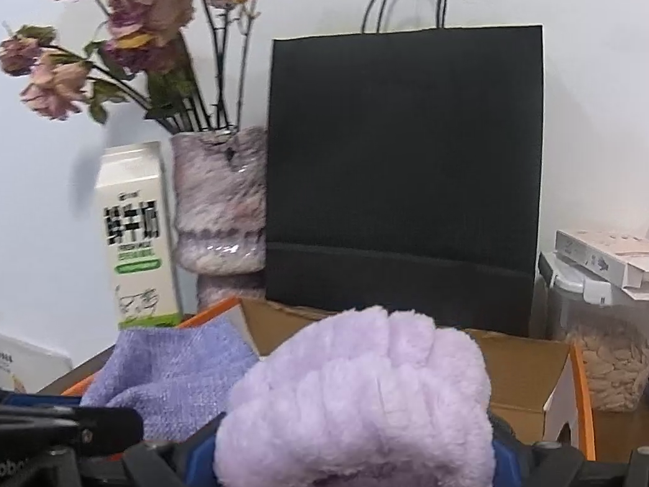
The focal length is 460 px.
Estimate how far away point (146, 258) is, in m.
0.44
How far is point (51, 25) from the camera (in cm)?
55.5
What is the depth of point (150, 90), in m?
0.41
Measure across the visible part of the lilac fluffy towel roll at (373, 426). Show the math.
Real size ≈ 6.7 cm
Edge pixels: (219, 430), (490, 424)
Size in pixels = √((490 − 219)² + (430 − 424)²) = 271 px
